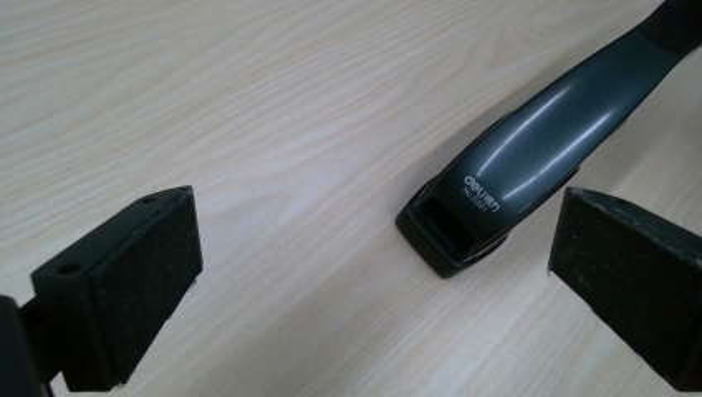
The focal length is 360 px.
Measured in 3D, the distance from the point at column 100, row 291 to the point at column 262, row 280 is 12.2 cm.
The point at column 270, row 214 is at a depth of 19.5 cm.
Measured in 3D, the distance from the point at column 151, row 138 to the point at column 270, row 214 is 8.3 cm.
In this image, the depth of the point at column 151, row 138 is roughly 20.4 cm.
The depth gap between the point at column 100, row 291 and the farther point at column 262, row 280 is 11.9 cm.
